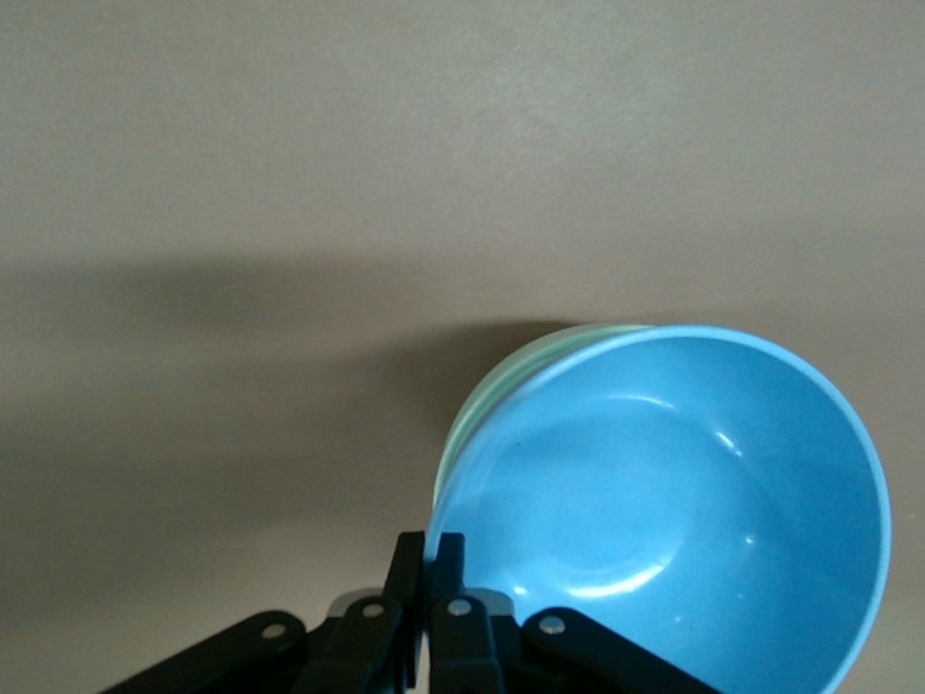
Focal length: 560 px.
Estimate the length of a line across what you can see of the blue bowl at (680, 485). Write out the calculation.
True span ≈ 11.3 cm
Edges: (478, 424), (886, 565)
Span in the image = √((886 - 478)² + (565 - 424)²) = 432 px
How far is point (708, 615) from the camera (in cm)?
17.0
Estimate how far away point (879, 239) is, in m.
0.253
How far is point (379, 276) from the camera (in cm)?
22.7
